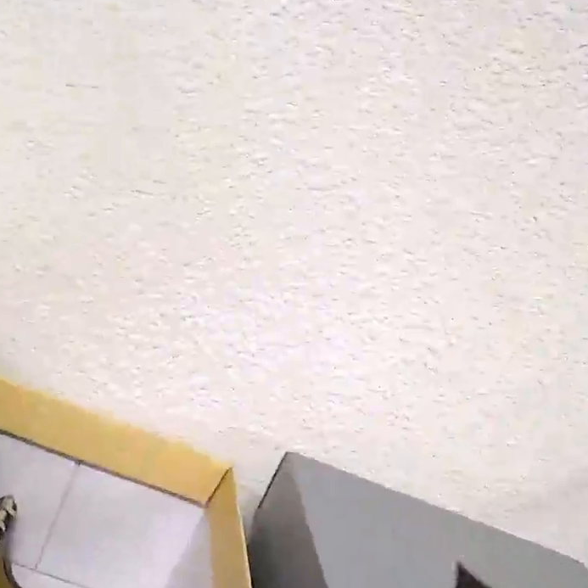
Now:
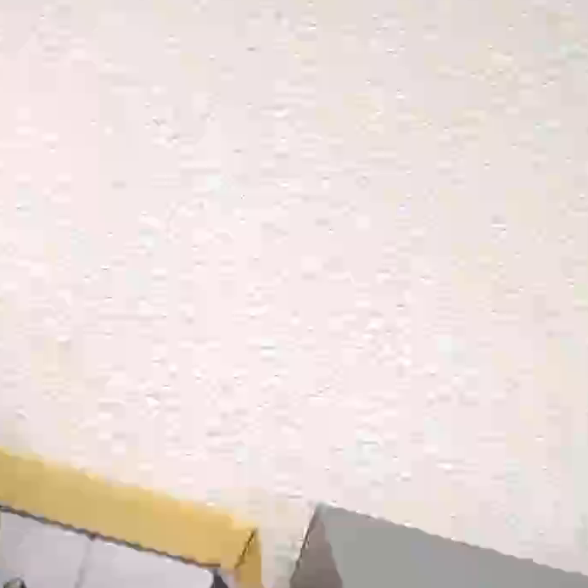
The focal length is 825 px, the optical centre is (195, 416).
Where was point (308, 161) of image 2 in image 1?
[313, 129]
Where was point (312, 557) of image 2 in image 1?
[280, 500]
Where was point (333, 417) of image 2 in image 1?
[305, 368]
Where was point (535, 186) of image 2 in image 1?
[518, 177]
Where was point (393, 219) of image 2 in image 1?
[384, 193]
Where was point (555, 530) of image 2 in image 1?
[488, 485]
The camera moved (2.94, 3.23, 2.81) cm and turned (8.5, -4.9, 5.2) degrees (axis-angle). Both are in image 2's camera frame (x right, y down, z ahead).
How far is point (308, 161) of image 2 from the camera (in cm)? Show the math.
Match in image 1: (313, 129)
Lens distortion: small
With the camera's turn undone = (313, 129) rotated by (-8.5, 4.9, -5.2) degrees = (359, 245)
Disparity in y = 245 - 161 = 84 px
Pixels from centre = 245 - 416 = -171 px
Depth = (focal length * move down - pixels from centre * move ahead) / disparity = (825 * 3.23 - (-171) * 2.81) / 84 = (2664.75 - (-480.51)) / 84 = 3145.26 / 84 = 37.4 cm
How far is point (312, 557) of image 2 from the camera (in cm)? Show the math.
Match in image 1: (280, 500)
Lens distortion: small
With the camera's turn undone = (280, 500) rotated by (-8.5, 4.9, -5.2) degrees = (369, 617)
Disparity in y = 617 - 557 = 60 px
Pixels from centre = 617 - 416 = 201 px
Depth = (focal length * move down - pixels from centre * move ahead) / disparity = (825 * 3.23 - 201 * 2.81) / 60 = (2664.75 - 564.81) / 60 = 2099.94 / 60 = 35.0 cm
